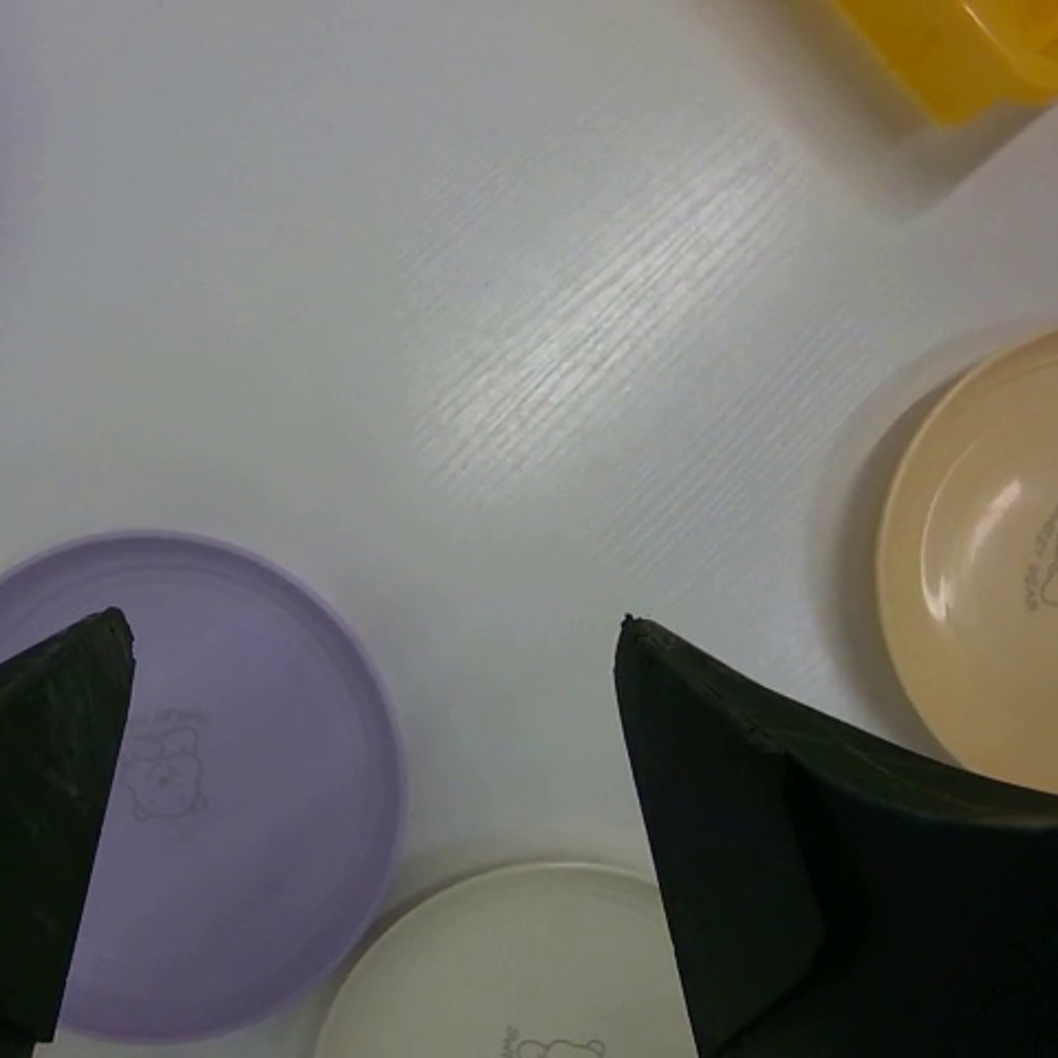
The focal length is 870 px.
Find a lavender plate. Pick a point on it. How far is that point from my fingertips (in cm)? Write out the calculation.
Where the fingertips would meet: pixel (379, 637), depth ~ 14.9 cm
Lavender plate: pixel (250, 838), depth ~ 34.8 cm
Forward = object depth - fingertip depth = 34.8 - 14.9 = 19.9 cm
Right of the fingertips ~ -6.1 cm
Down from the fingertips ~ 10.6 cm
Straight-line distance = sqrt(forward**2 + right**2 + down**2) = sqrt(19.9**2 + (-6.1)**2 + 10.6**2) = 23.4 cm
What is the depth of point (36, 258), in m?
0.353
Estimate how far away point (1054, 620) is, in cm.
34.6
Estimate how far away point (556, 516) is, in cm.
35.0
